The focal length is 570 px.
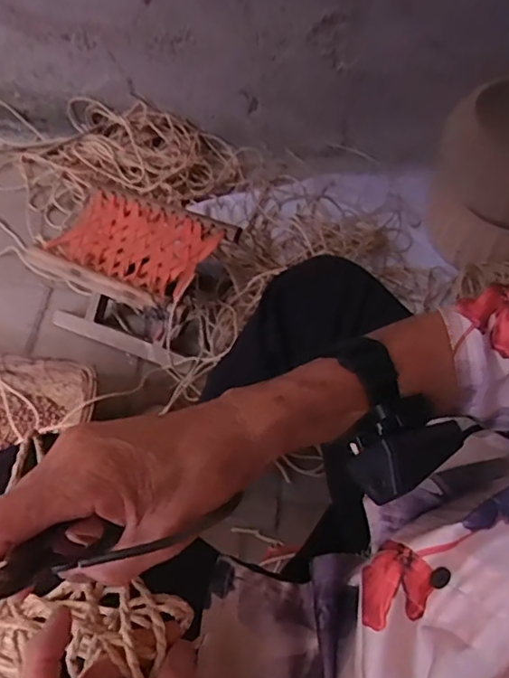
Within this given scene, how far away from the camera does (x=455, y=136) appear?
3.927 ft

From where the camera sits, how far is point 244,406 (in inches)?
11.21

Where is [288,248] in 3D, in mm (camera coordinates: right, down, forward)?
(79, -200, 1289)

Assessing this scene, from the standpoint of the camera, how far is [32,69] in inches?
53.30

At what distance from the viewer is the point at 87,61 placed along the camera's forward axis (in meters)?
1.329

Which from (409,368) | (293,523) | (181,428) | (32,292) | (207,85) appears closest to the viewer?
(181,428)

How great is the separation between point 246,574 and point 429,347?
0.709 feet

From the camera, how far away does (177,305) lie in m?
0.916

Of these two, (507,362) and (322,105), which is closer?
(507,362)

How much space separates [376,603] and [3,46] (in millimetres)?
1409

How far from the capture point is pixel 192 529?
0.254 metres

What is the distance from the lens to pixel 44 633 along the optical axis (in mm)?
258

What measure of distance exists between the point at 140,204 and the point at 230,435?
0.881 m

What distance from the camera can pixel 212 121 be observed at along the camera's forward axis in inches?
57.18

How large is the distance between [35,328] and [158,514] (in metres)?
0.965

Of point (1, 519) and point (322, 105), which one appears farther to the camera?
point (322, 105)

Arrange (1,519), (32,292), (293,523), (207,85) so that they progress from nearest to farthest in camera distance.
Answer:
(1,519) < (293,523) < (32,292) < (207,85)

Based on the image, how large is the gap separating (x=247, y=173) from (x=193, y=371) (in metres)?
0.642

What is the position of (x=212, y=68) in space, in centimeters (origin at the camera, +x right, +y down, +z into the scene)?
(-9.1, -60.9, 135.4)

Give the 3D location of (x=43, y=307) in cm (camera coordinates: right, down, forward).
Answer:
(-41.9, -5.9, 117.4)

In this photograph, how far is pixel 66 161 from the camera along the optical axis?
140.7cm

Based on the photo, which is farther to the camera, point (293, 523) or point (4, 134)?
point (4, 134)

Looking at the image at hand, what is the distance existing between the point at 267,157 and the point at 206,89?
0.681 ft
